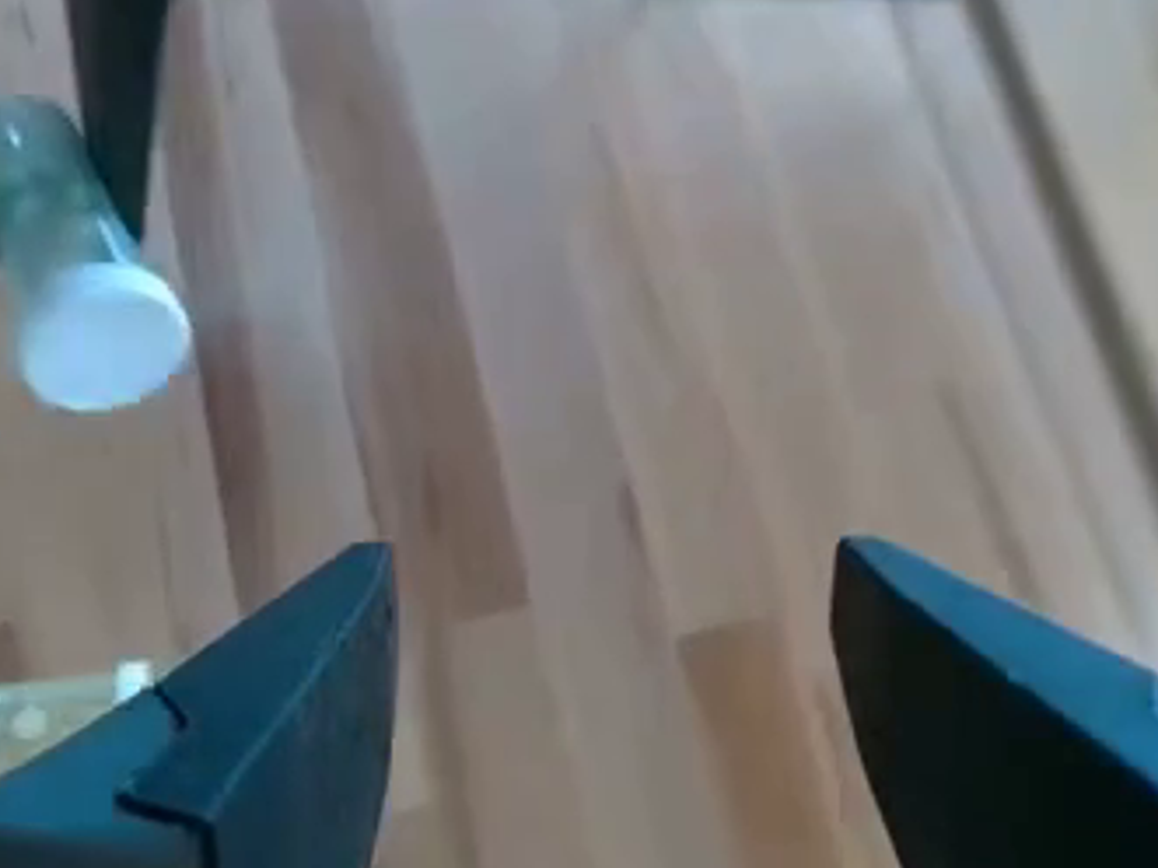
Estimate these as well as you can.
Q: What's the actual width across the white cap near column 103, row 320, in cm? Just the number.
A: 2.8
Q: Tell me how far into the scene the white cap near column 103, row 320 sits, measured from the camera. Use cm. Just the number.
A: 18.9
